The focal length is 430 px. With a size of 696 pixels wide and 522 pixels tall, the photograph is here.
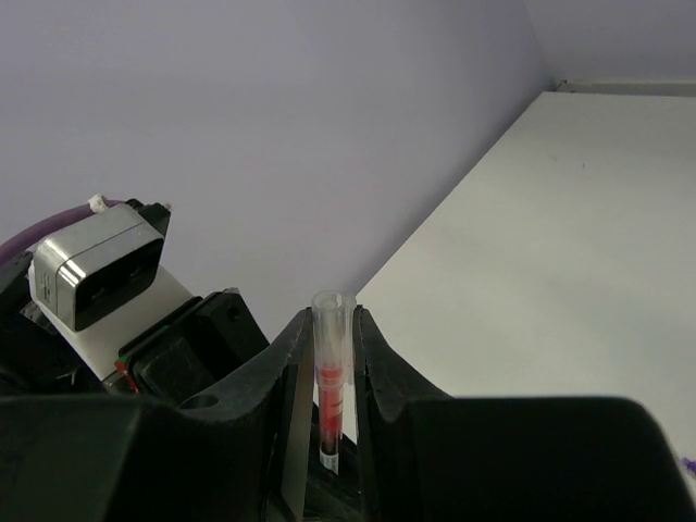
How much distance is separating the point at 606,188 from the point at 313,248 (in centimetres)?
41.9

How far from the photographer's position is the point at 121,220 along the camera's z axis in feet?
0.56

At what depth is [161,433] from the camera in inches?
1.43

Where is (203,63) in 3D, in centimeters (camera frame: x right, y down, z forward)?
(-18.1, -24.8, 52.7)

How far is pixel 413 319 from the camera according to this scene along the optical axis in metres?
0.61

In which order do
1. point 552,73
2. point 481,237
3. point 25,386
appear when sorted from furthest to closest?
point 552,73, point 481,237, point 25,386

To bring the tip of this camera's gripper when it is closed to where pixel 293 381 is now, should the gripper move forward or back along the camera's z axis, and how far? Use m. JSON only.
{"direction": "back", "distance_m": 0.062}

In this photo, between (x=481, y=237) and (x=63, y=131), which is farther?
(x=481, y=237)

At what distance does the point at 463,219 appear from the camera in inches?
26.51

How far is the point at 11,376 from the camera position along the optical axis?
21.8cm

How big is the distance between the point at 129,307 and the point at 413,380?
6.13 inches

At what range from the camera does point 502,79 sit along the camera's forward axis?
71.2cm

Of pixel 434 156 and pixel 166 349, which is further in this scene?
pixel 434 156

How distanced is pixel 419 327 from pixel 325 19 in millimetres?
433

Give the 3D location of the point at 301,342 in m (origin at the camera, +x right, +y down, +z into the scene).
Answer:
(-0.013, 0.020, 0.111)

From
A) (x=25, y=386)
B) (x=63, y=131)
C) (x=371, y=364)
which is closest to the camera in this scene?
(x=371, y=364)

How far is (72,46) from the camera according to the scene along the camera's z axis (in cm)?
46.1

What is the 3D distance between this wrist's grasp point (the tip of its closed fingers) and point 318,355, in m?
0.01

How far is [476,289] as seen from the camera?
0.57 meters

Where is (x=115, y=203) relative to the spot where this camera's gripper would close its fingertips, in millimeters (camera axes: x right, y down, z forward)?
(-94, -45, 31)

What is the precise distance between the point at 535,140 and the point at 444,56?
19.7 centimetres

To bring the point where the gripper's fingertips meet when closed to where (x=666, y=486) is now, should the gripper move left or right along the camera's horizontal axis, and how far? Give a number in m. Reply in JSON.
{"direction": "right", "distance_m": 0.027}

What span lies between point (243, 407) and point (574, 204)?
0.59m

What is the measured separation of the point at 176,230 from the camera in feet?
1.94

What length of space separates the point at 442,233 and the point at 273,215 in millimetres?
265

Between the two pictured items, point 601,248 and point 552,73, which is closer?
point 601,248

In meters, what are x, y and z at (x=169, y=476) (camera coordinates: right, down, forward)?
(-0.016, 0.019, 0.038)
